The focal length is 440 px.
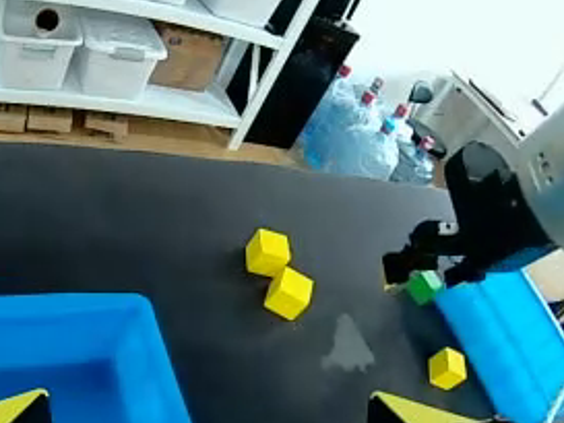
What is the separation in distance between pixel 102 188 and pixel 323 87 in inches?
67.34

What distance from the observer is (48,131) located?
143.6 cm

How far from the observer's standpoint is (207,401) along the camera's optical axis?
0.948ft

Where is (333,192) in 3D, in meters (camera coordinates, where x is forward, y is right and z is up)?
(0.593, 0.071, 0.026)

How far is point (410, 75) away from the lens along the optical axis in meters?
2.734

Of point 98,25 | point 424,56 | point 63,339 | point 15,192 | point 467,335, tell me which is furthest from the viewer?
point 424,56

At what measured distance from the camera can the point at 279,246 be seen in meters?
0.408

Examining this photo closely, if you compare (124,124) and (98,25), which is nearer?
(98,25)

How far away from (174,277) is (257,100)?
61.53 inches

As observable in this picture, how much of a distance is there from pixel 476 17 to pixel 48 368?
3140 millimetres

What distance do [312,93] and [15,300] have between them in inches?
74.61

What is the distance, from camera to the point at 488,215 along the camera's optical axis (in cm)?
32.3

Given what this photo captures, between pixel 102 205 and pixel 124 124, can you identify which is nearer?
pixel 102 205

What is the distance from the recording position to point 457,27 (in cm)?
259.0

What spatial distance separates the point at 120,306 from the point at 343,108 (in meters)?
1.865

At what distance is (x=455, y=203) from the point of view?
358mm

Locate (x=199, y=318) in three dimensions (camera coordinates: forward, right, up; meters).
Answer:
(0.338, -0.065, -0.086)

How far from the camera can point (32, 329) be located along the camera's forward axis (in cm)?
20.6

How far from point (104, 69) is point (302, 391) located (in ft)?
4.591

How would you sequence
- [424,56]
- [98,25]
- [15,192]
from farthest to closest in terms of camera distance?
[424,56] > [98,25] > [15,192]

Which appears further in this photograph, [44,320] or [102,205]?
[102,205]

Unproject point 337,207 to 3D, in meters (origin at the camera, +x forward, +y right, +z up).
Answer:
(0.574, 0.074, 0.006)

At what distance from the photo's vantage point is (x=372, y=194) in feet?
2.143
